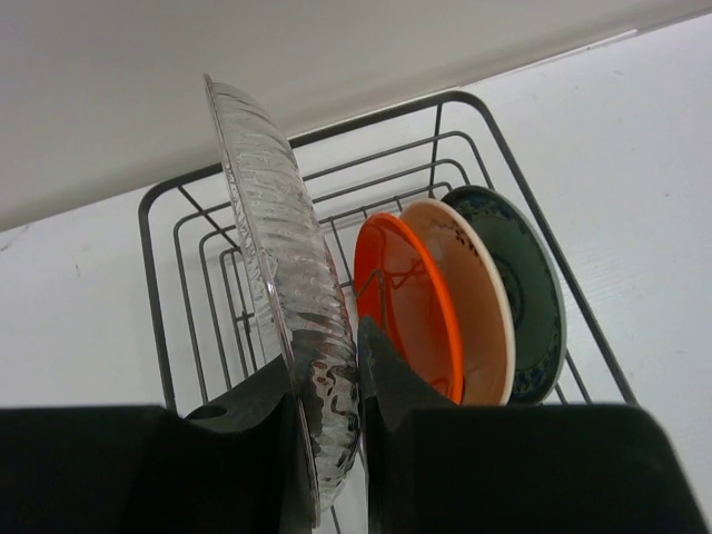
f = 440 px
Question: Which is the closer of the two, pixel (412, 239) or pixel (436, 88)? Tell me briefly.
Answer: Of pixel (436, 88) and pixel (412, 239), the one nearer the lens is pixel (412, 239).

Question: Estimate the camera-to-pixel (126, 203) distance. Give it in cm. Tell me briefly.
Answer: The range from the camera to pixel (126, 203) is 42.7 centimetres.

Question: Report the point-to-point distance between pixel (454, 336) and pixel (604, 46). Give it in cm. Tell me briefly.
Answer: Straight-line distance, pixel (454, 336) to pixel (604, 46): 39.2 centimetres.

